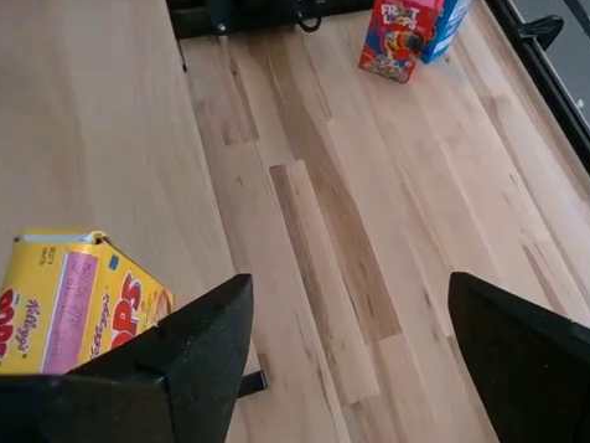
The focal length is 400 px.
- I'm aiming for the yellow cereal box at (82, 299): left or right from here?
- Left.
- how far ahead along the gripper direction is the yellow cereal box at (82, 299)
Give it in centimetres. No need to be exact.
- Roughly 4 centimetres.
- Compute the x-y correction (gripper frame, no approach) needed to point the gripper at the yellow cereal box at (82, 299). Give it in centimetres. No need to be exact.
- Left 11 centimetres, then down 3 centimetres.
